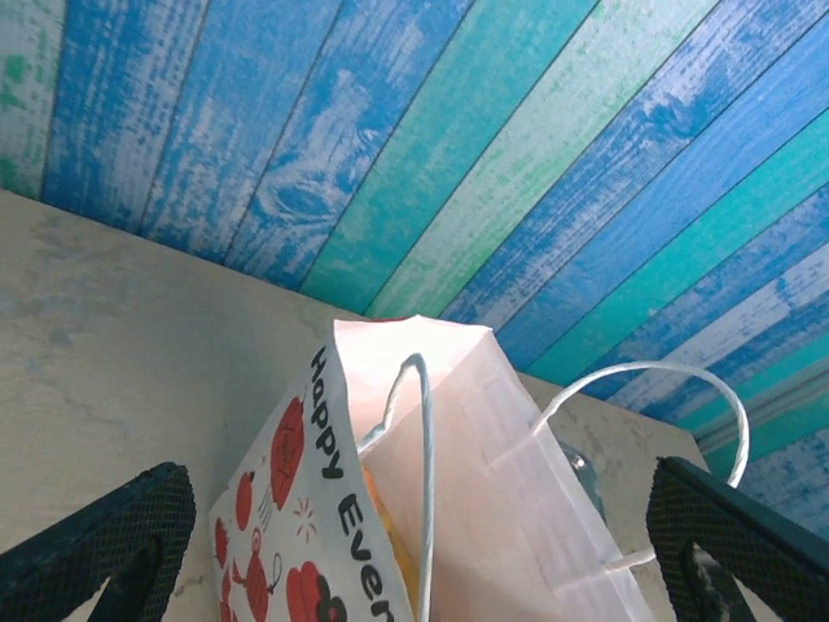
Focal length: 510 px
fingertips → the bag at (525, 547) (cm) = 23
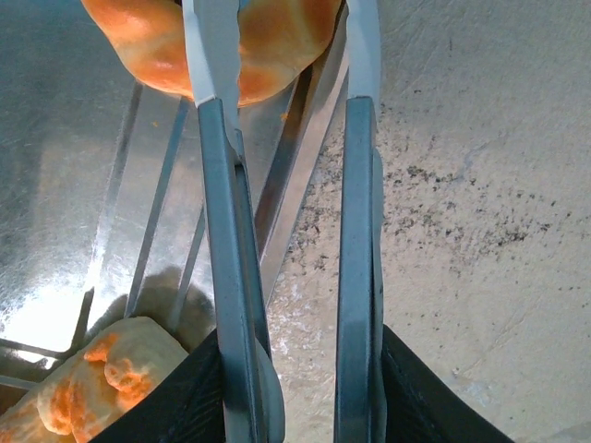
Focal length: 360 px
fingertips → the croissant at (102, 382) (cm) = 11
